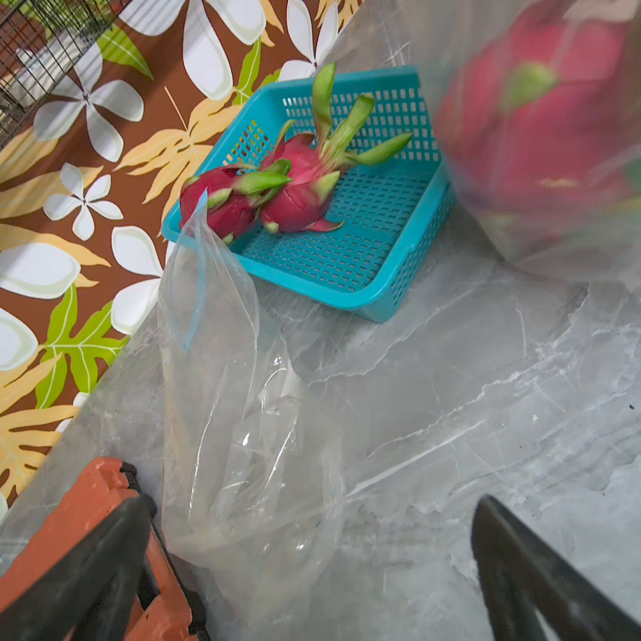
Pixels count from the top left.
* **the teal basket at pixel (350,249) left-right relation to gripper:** right
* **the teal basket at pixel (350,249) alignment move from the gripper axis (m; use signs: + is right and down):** [0.055, 0.043]
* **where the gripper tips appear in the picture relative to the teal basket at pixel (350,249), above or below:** below
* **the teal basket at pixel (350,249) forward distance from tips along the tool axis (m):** 0.370
